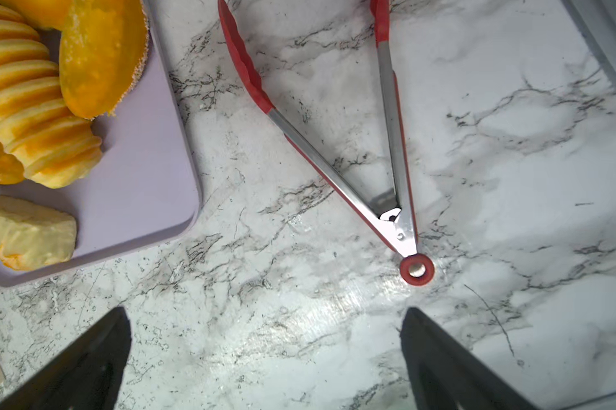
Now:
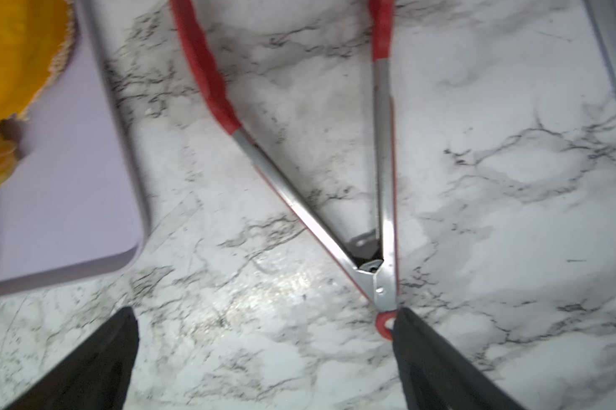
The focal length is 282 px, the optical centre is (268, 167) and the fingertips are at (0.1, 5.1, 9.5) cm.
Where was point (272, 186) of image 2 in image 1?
[304, 155]
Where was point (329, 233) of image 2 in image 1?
[354, 193]
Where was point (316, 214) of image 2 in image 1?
[342, 178]
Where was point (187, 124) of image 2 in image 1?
[232, 113]
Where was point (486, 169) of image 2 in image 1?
[485, 128]
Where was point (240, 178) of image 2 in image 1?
[275, 154]
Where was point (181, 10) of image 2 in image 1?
[227, 24]
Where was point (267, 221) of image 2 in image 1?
[299, 188]
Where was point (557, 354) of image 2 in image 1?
[582, 299]
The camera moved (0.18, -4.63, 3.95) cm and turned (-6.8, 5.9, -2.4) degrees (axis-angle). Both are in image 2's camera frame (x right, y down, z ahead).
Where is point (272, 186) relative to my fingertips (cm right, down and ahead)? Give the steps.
Same point in image 1: (304, 155)
Lens distortion: small
Without the rotation = (304, 155) rotated by (6.8, -5.9, 2.4) degrees = (276, 122)
Disparity in y = 122 - 186 = -64 px
Pixels from centre = 122 - 167 = -45 px
Depth = (focal length * move down - pixels from centre * move ahead) / disparity = (282 * (-4.63) - (-45) * 3.95) / (-64) = (-1305.66 - (-177.75)) / (-64) = -1127.91 / (-64) = 17.6 cm
Right of the camera = (x - centre x) * depth / focal length = (272 - 268) * 17.6 / 282 = 0.2 cm
Down from the camera = (y - centre y) * depth / focal length = (186 - 167) * 17.6 / 282 = 1.2 cm
Offset = (right, down, depth) - fingertips = (0.2, 1.2, 17.6) - (0.1, 5.1, 9.5) = (0.1, -3.9, 8.1) cm
Between the fingers? no
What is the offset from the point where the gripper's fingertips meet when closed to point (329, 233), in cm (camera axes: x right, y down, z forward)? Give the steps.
Same point in image 1: (354, 193)
Lens distortion: small
Without the rotation = (354, 193) rotated by (6.8, -5.9, 2.4) degrees = (322, 162)
Disparity in y = 162 - 233 = -71 px
Pixels from centre = 162 - 167 = -5 px
Depth = (focal length * move down - pixels from centre * move ahead) / disparity = (282 * (-4.63) - (-5) * 3.95) / (-71) = (-1305.66 - (-19.75)) / (-71) = -1285.91 / (-71) = 18.1 cm
Right of the camera: about 4.0 cm
Down from the camera: about 4.0 cm
Offset = (right, down, depth) - fingertips = (4.0, 4.0, 18.1) - (0.1, 5.1, 9.5) = (3.9, -1.1, 8.6) cm
Between the fingers? no
